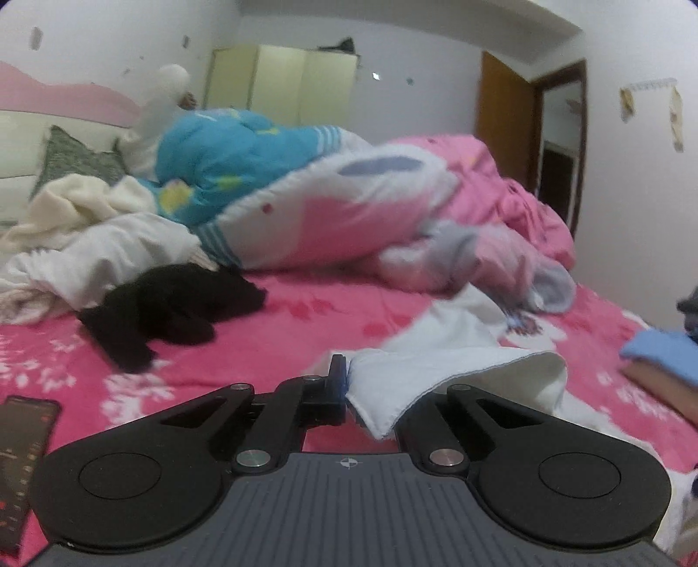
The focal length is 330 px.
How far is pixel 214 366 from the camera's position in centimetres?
31.5

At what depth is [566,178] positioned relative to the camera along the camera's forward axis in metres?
2.144

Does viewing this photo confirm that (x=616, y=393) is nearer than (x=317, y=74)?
Yes

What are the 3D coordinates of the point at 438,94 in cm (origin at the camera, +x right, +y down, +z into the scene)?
(70.6, -153.0, 222.6)

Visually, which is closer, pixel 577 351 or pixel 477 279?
pixel 577 351

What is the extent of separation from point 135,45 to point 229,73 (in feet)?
3.023

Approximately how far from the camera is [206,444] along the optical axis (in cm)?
6.1

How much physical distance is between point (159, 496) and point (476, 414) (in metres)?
0.075

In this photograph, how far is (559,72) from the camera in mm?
1742

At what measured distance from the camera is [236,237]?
0.603 m

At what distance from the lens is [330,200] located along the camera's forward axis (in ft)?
1.906

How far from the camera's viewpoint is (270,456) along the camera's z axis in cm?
6.1

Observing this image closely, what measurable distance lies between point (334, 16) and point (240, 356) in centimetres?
276.2

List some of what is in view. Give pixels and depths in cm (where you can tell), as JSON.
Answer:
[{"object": "black garment", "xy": [174, 305], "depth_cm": 35.9}, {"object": "phone", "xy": [22, 458]}, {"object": "shirt", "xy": [458, 370]}]

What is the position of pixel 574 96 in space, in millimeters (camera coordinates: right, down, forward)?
(1777, -1502, 1797)

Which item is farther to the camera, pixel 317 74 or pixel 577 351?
pixel 317 74

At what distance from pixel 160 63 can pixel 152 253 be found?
1449 mm

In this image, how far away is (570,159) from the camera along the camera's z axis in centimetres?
207.0
